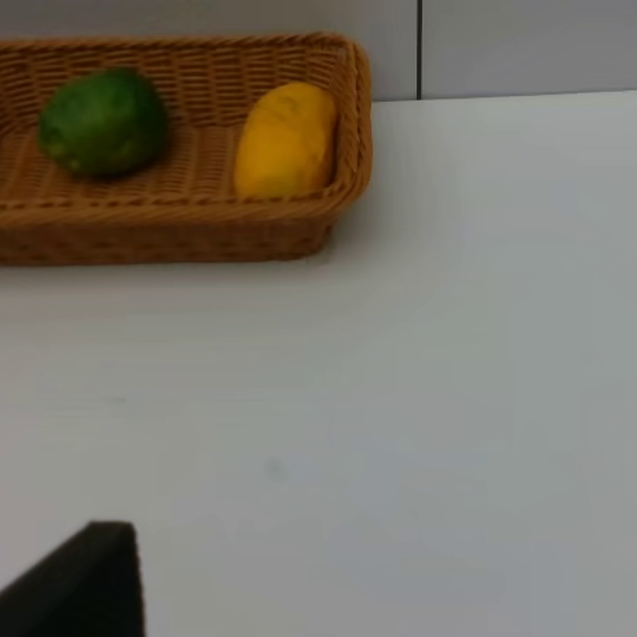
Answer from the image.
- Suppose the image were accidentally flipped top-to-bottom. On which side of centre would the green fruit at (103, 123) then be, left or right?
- Left.
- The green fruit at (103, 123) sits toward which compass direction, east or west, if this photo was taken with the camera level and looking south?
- East.
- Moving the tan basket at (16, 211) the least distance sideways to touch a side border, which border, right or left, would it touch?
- Left.
